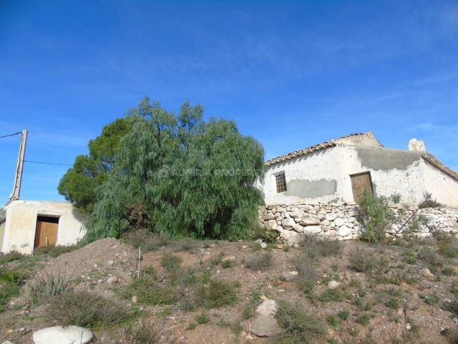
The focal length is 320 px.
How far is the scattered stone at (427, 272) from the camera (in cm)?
853.1
